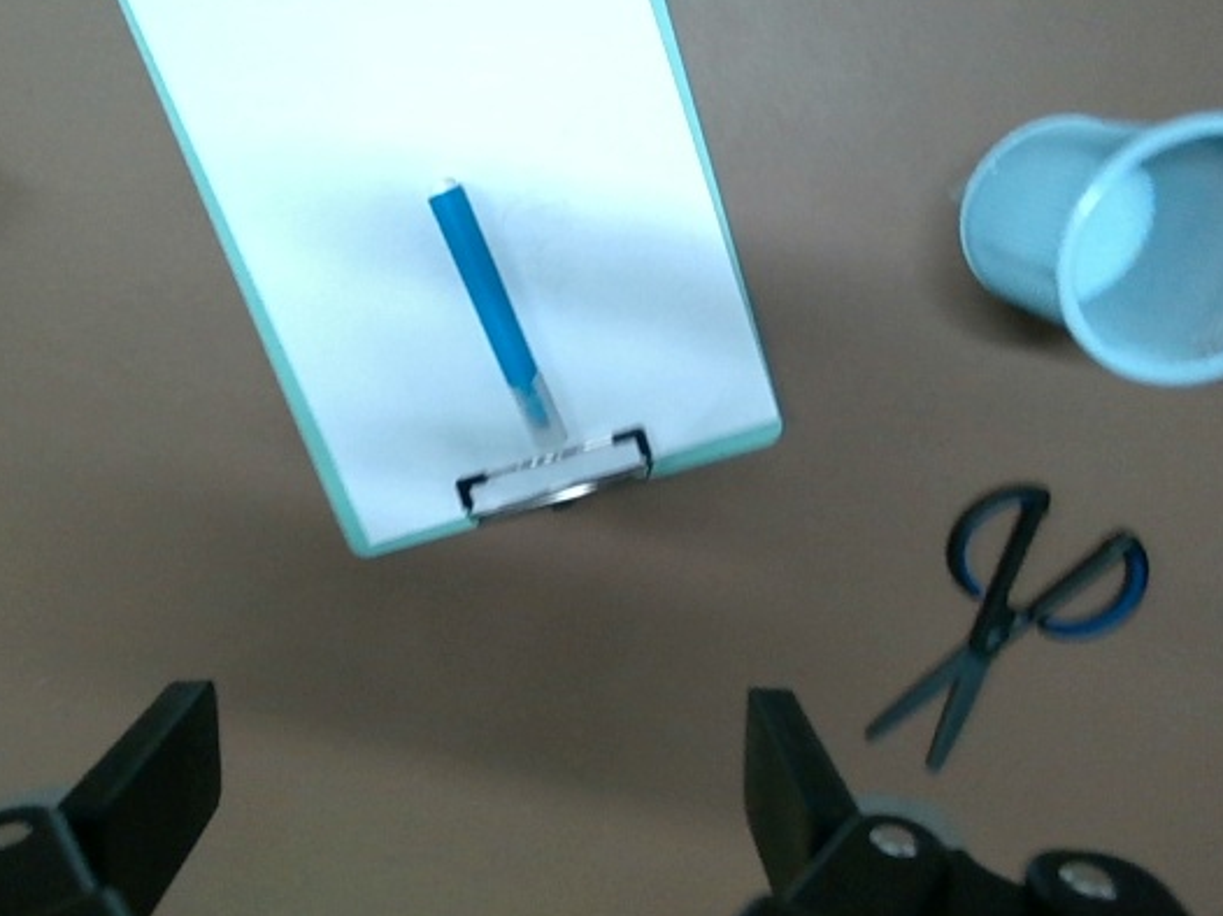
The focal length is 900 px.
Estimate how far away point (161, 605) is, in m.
0.474
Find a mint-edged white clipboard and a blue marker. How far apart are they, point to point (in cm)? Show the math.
Mint-edged white clipboard: at (387, 8), depth ≈ 38.2 cm
Blue marker: at (454, 210), depth ≈ 39.1 cm
Offset in the image plane ≈ 8.9 cm
Depth offset = 39.1 − 38.2 = 0.9 cm
Total distance = √(offset in the image plane² + depth offset²) = √(8.9² + 0.9²) = 8.9 cm
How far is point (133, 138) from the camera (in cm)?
40.6
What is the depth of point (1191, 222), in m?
0.353
